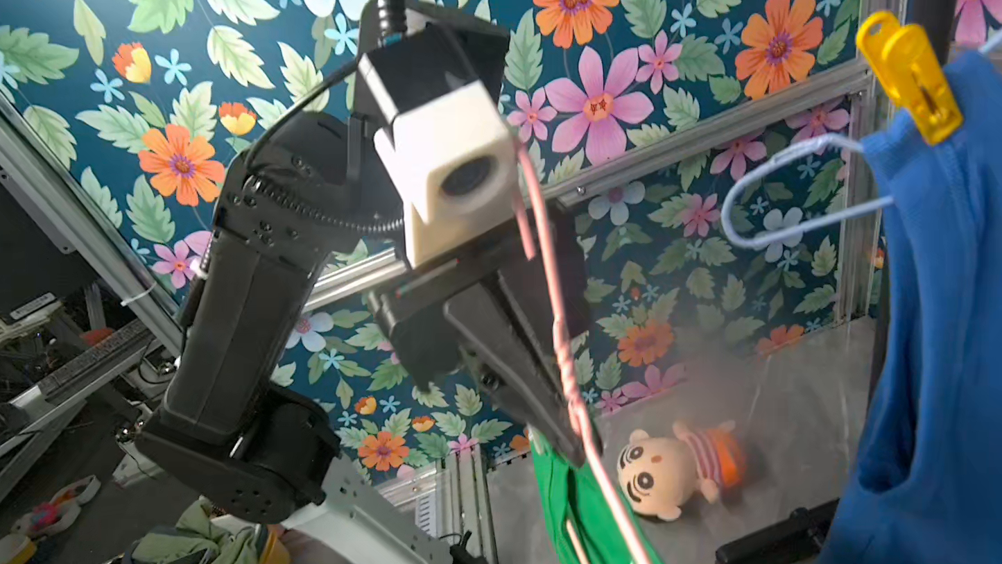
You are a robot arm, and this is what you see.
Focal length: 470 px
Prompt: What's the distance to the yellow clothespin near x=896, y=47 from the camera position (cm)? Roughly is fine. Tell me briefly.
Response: The camera sees the yellow clothespin near x=896, y=47 at a depth of 17 cm.

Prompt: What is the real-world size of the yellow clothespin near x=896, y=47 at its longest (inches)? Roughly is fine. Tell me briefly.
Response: From one end to the other, the yellow clothespin near x=896, y=47 is roughly 2 in.

